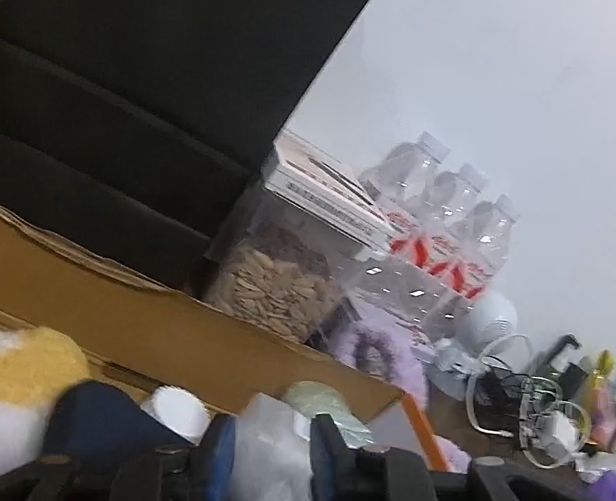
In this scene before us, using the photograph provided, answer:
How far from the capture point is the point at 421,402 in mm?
392

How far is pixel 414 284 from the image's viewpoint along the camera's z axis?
546 millimetres

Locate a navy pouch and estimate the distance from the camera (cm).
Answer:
(97,419), 14.9 cm

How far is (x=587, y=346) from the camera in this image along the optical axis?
0.74 metres

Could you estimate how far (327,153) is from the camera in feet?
1.69

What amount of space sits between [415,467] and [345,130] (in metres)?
0.45

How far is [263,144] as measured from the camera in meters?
0.37

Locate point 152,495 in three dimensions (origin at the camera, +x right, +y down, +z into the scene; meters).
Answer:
(-0.026, 0.040, 0.077)

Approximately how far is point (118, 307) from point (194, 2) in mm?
211

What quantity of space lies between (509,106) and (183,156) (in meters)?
0.37

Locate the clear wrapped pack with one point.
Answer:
[272, 481]

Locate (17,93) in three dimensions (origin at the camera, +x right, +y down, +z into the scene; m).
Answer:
(-0.204, -0.116, 0.318)

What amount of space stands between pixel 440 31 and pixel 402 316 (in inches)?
11.50

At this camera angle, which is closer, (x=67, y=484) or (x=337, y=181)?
(x=67, y=484)

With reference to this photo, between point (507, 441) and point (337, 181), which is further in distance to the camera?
point (507, 441)

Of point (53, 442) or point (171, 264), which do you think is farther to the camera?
point (171, 264)

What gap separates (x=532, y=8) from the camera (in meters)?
0.48

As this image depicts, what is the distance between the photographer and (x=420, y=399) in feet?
1.29

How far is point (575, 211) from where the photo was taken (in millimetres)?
616
